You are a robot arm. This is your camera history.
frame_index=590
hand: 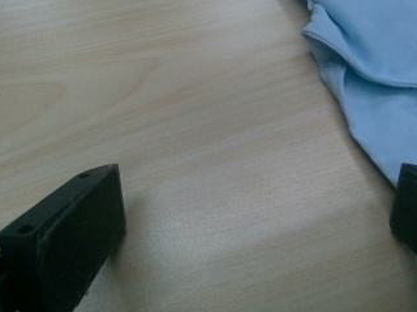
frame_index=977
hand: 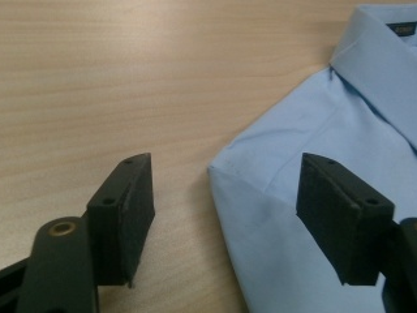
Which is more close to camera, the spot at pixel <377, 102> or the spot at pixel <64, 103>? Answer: the spot at pixel <64, 103>
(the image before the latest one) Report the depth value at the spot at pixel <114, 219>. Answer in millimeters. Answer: 83 millimeters
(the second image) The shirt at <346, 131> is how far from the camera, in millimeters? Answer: 174 millimeters
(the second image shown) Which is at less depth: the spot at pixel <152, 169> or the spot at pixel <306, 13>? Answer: the spot at pixel <152, 169>
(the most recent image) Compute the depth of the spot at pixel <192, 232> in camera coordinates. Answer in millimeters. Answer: 118 millimeters
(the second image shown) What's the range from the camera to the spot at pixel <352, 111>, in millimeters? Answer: 186 millimeters
